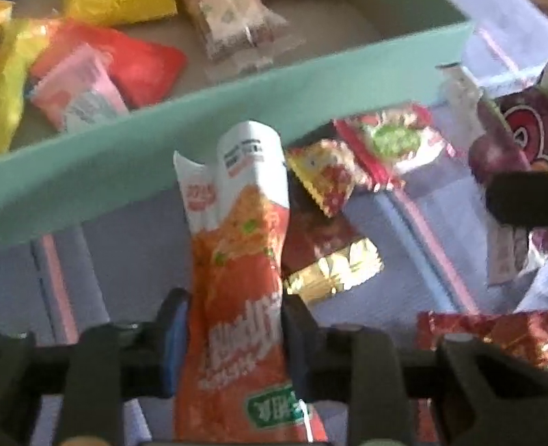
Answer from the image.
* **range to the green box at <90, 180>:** 19.7 centimetres
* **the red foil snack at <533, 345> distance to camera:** 19.3 centimetres
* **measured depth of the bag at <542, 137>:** 17.7 centimetres
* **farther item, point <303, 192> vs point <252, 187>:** Point <303, 192>
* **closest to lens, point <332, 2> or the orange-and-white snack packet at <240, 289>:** The orange-and-white snack packet at <240, 289>
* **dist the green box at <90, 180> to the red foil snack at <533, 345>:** 19.8 centimetres
